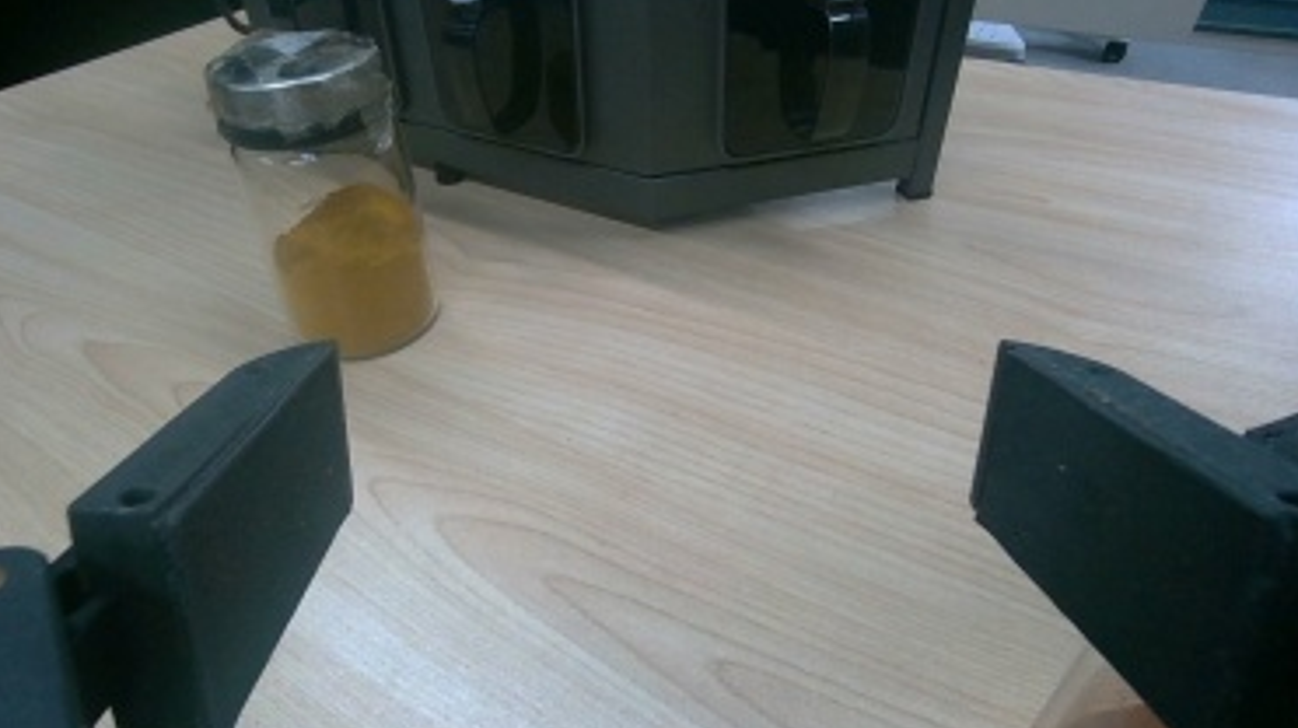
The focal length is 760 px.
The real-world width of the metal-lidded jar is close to 0.052 metres.
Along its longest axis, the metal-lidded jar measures 0.116 metres.
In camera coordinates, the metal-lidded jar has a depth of 0.228 metres.
